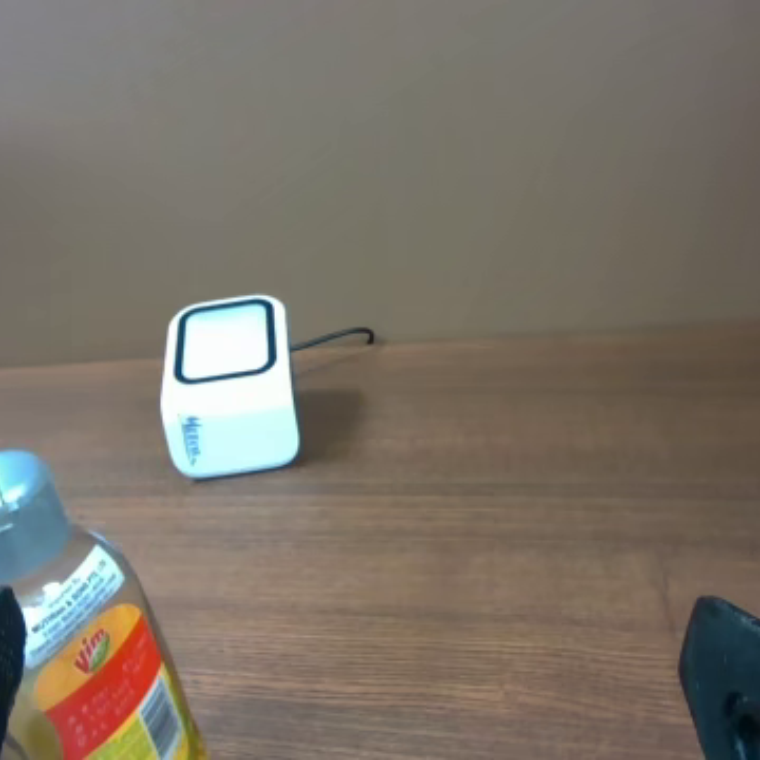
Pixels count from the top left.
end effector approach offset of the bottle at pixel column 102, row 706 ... 2.8 in
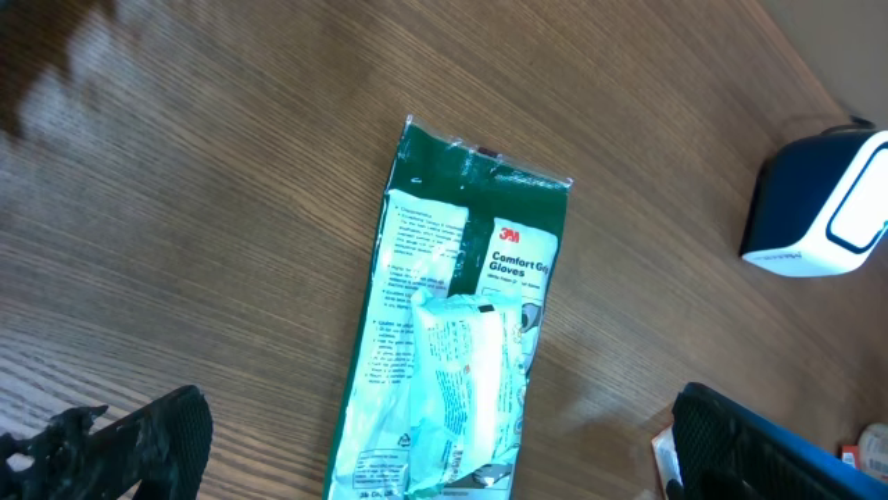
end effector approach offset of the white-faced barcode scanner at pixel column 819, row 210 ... 10.4 in
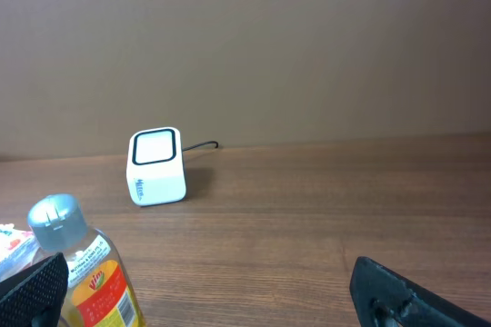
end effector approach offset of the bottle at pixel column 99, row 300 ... 2.8 in
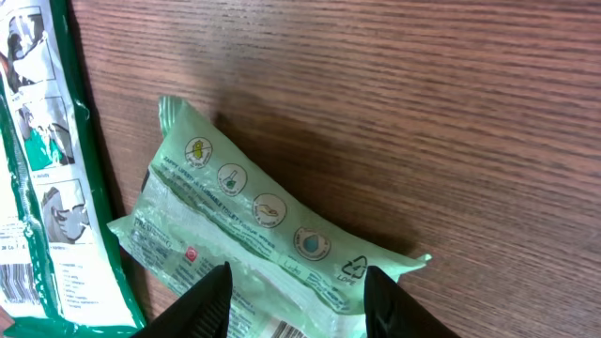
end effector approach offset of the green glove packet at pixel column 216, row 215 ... 1.1 in
